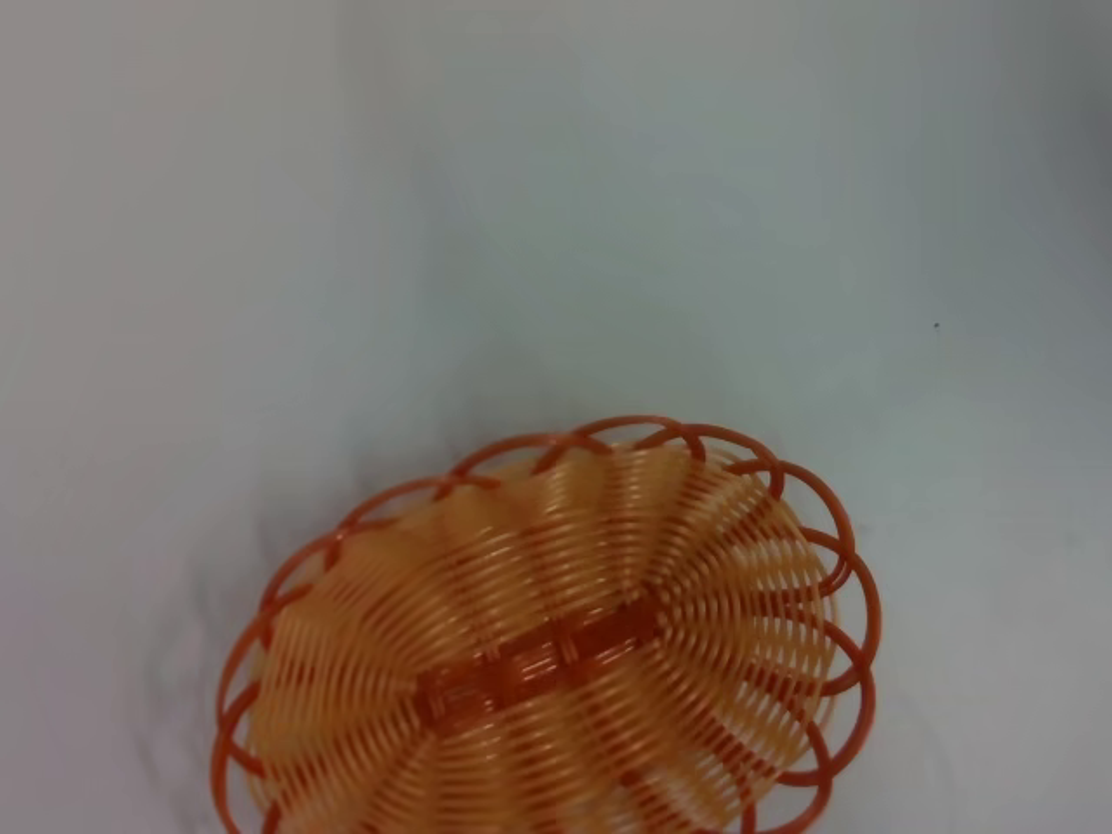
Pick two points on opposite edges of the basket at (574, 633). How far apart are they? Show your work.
True span ≈ 18.0 cm
Edges: (249, 625), (878, 625)
Span in pixels = 878 − 249 = 629 px
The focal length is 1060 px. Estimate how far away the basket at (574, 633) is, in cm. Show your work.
Distance from the camera = focal length × true span / span in pixels = 1060 × 18.0 / 629 = 30.3 cm
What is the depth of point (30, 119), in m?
0.296
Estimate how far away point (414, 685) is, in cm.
28.7
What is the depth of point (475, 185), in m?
0.300
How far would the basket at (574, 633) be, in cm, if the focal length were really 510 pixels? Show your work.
Distance from the camera = focal length × true span / span in pixels = 510 × 18.0 / 629 = 14.6 cm
